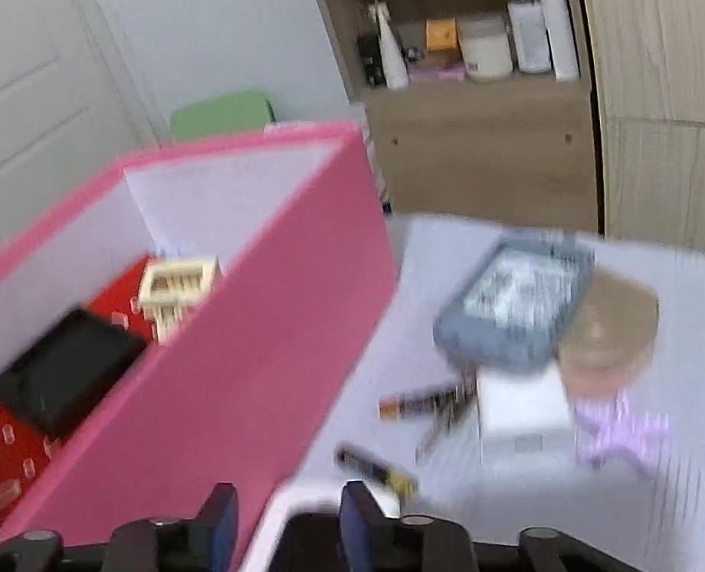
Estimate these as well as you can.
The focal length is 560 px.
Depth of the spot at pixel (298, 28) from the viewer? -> About 1.46 m from the camera.
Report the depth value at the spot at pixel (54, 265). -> About 0.36 m.
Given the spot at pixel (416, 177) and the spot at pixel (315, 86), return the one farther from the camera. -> I'd go with the spot at pixel (315, 86).
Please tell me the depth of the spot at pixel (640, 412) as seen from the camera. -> Close to 0.25 m.
